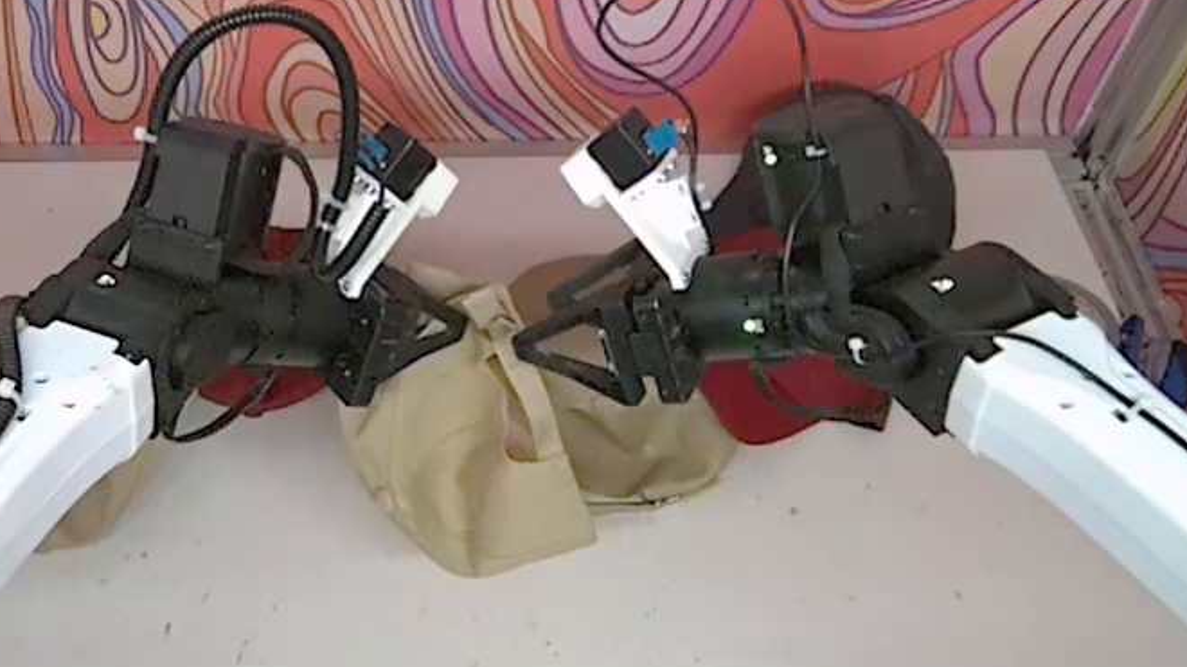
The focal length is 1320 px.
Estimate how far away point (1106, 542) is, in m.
0.533
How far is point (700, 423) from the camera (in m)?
0.975
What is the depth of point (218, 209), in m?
0.654
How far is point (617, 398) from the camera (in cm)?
71.4
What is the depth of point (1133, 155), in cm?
123.8
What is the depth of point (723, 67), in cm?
119.8
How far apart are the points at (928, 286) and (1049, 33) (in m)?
0.714
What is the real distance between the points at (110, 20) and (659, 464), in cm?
60.6
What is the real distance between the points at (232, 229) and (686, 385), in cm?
25.2
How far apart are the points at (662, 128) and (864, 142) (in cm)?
10.5
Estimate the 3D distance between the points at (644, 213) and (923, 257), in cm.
14.0
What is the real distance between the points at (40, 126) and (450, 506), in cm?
62.2
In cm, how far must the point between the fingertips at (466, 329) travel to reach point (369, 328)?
10.7
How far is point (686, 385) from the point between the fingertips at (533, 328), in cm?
10.8
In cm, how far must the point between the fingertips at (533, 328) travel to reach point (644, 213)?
11.3
